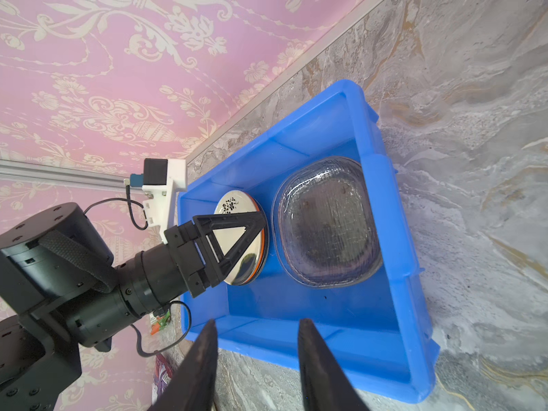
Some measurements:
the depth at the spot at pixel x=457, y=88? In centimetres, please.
That's 24.2 centimetres.
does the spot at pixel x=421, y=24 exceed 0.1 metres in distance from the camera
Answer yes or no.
yes
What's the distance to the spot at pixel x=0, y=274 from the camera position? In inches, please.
Roughly 6.0 inches.
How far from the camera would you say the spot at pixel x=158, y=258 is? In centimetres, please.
Roughly 22.4 centimetres.
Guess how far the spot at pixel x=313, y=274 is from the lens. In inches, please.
Its depth is about 12.1 inches.
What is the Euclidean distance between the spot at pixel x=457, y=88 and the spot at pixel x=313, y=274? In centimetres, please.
About 24.2 centimetres, straight-line.
